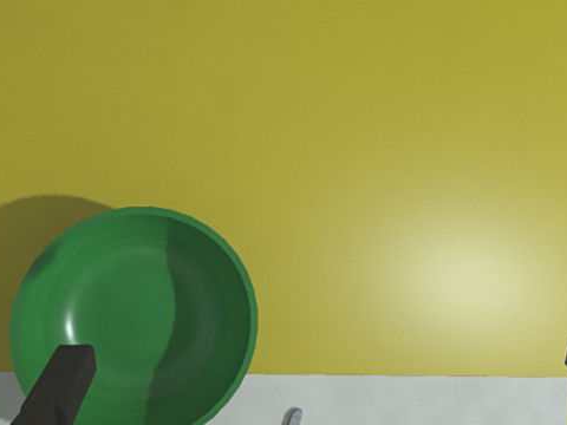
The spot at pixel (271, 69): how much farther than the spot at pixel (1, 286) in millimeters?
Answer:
42
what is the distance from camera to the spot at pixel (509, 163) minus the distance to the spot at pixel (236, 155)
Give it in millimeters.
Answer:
53
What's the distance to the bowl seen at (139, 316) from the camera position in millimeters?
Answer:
202
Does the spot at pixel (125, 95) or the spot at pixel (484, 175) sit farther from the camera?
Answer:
spot at pixel (484, 175)
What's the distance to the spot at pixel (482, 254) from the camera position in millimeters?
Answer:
269
